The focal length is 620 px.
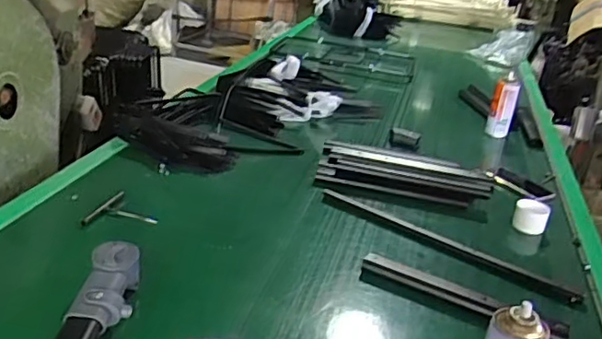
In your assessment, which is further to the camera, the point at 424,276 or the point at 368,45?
the point at 368,45

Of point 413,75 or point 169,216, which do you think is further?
point 413,75

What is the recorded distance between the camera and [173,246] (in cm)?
105.3

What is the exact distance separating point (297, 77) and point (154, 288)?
3.851 feet

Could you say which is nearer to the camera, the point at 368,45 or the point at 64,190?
the point at 64,190

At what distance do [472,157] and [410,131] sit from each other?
0.617ft

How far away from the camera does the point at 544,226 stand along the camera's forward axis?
122.9 centimetres

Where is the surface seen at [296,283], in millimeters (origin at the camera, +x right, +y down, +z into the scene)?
(-7, 184, 1004)

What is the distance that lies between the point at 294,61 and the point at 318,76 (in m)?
0.095

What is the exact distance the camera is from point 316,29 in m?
2.761

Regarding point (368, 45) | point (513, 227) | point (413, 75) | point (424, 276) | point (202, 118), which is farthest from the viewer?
point (368, 45)

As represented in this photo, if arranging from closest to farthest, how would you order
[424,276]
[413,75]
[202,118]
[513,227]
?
[424,276] < [513,227] < [202,118] < [413,75]

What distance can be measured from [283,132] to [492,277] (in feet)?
2.203

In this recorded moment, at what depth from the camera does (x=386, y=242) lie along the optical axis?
1143 mm

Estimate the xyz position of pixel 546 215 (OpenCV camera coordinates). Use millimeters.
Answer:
(488, 91, 1233)

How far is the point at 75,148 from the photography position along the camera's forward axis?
176.2 centimetres

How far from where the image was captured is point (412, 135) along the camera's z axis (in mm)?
1631

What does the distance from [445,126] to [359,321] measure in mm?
1017

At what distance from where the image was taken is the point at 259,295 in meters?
0.970

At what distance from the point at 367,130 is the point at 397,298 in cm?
75.8

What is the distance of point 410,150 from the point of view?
1.562 meters

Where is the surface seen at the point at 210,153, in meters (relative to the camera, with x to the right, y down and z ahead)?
(-0.201, -0.036, 1.372)

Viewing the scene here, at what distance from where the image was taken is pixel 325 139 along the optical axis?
1.602 metres
